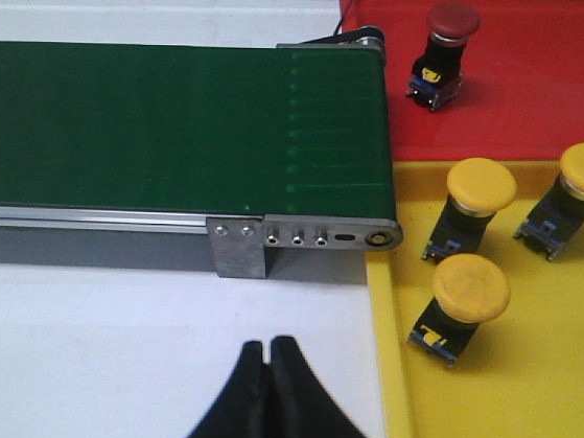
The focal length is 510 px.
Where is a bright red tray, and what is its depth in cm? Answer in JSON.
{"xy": [530, 99], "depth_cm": 43.2}
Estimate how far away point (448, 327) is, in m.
0.28
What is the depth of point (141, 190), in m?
0.31
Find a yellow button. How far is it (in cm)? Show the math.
Pixel: (471, 287)
Edge pixels: (434, 287), (509, 287)
Size in the image = 509 - 434 = 75 px
Actual size ≈ 3.7 cm
Depth = focal length × actual size / size in the image = 510 × 3.7 / 75 = 25.2 cm
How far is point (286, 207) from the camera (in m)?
0.30
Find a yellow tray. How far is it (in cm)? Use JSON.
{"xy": [504, 425], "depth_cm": 29.5}
